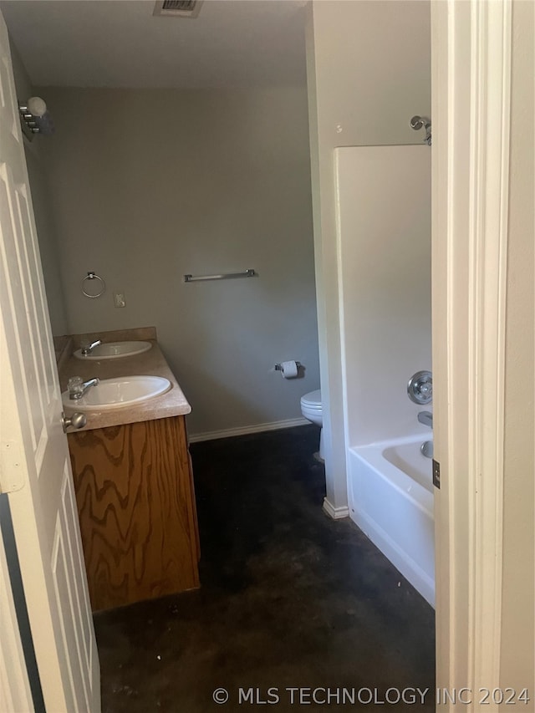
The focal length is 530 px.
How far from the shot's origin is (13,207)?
1128mm

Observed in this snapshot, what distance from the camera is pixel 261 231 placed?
3.62m

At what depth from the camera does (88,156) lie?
10.7 ft

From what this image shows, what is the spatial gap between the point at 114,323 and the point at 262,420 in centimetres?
125

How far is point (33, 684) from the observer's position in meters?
1.07

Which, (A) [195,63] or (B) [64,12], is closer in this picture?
(B) [64,12]

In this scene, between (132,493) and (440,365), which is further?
(132,493)

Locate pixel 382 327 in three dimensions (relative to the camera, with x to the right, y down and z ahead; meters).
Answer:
(0.53, -0.14, 2.47)

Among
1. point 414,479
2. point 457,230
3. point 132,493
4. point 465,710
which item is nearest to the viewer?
point 457,230

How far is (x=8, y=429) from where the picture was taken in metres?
0.83

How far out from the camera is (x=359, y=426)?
2.52m

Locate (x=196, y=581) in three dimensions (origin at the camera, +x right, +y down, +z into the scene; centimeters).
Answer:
(-28, 91, 214)

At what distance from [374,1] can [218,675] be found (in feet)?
8.61

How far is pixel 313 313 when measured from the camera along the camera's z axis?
382cm

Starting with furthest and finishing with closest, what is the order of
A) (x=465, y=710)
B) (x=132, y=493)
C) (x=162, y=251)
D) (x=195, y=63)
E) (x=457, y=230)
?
1. (x=162, y=251)
2. (x=195, y=63)
3. (x=132, y=493)
4. (x=465, y=710)
5. (x=457, y=230)

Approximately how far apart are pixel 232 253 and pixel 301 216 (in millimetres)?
547

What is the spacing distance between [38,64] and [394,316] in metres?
2.22

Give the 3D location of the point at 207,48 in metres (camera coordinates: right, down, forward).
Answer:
(-0.30, -1.55, 2.66)

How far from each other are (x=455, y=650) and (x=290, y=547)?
1.34 metres

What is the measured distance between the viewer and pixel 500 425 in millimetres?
943

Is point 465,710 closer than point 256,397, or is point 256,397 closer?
point 465,710

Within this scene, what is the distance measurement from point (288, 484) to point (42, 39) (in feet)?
8.24

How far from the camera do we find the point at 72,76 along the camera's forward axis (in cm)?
295
